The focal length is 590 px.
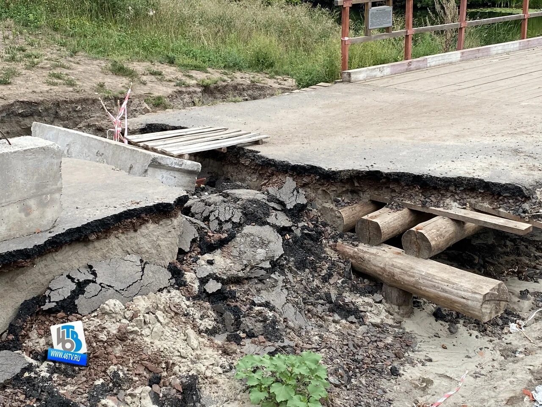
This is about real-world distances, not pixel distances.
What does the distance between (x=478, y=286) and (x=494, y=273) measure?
1.19 metres

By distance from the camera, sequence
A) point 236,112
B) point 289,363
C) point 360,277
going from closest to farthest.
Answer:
point 289,363, point 360,277, point 236,112

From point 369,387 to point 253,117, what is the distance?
390cm

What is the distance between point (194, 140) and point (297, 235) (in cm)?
147

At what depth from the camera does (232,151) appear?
17.2 feet

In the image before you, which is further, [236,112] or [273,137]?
[236,112]

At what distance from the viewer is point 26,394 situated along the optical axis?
9.34 feet

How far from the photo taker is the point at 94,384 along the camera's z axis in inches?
117

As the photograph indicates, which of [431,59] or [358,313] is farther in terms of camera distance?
[431,59]

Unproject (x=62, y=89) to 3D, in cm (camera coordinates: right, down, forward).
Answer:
(-245, -134, 695)

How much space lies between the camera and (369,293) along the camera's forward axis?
4301mm

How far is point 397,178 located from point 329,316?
4.00ft

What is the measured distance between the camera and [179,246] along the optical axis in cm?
392

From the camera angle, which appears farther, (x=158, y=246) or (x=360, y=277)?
(x=360, y=277)

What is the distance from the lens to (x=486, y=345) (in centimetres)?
396

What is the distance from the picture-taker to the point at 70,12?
993 cm

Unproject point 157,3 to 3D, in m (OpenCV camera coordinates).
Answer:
(-2.09, -3.69, 10.90)

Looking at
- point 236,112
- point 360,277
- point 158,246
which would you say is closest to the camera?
point 158,246

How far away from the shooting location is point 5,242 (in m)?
3.12

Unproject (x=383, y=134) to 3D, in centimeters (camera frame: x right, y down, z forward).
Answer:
(109, -66, 568)

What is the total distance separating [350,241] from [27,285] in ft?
7.64

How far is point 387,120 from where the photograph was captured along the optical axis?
6.32m

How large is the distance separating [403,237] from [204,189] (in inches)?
69.0
